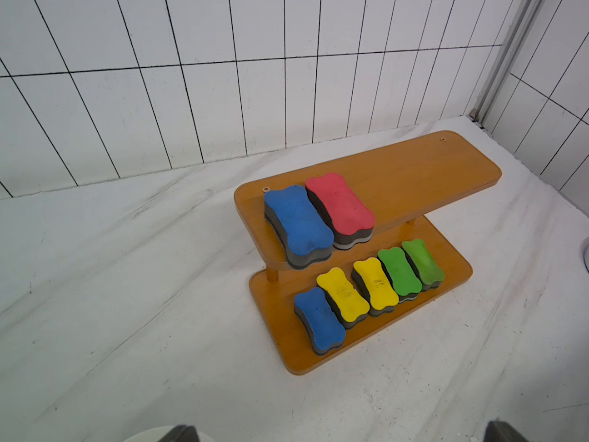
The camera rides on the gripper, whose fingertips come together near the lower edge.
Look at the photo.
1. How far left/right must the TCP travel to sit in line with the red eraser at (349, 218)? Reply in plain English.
Should be 1.4 cm to the right.
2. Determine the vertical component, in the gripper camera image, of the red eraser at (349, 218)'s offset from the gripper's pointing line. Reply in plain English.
Target offset 0.6 cm up.
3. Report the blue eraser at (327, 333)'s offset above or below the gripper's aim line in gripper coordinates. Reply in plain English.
You'd move 12.7 cm down.
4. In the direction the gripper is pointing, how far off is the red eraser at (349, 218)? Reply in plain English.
Around 17.4 cm forward.
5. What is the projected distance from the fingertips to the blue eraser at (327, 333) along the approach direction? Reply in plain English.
I'd say 20.2 cm.
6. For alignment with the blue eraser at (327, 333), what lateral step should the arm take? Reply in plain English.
Should be 0.5 cm to the left.
